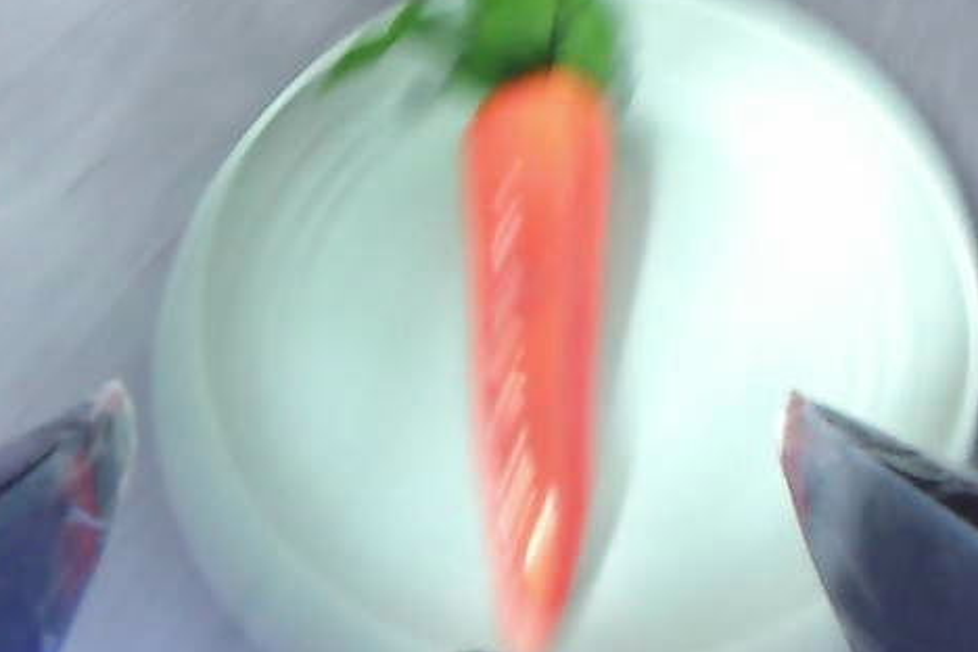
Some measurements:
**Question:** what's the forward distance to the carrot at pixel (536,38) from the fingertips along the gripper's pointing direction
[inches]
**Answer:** 5in

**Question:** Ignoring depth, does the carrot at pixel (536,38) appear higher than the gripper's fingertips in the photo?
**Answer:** Yes

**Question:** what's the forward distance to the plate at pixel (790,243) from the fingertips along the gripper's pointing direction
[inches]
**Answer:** 4in

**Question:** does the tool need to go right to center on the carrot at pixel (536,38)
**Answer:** Yes

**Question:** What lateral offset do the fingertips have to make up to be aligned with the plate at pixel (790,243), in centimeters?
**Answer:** Right 9cm

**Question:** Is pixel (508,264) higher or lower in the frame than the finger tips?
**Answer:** Higher

